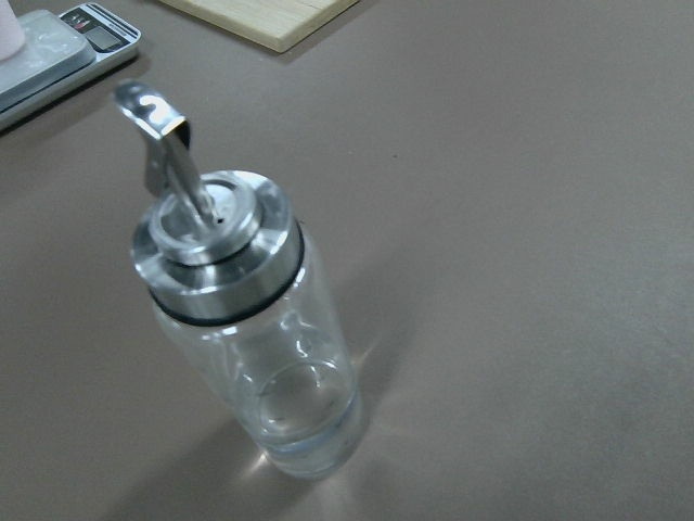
1. how far away is the spot at (470, 199) from the camera in this shot
Write numbers in words.
Thirty-six centimetres
2. Work out which of the spot at (459, 329) and the spot at (34, 153) is closer to the camera.
The spot at (459, 329)
3. Estimate depth: the spot at (517, 187). Write numbers in words.
Thirty-six centimetres
4. Find the distance between the spot at (98, 117) and the camera. Write numbers in words.
Forty-nine centimetres
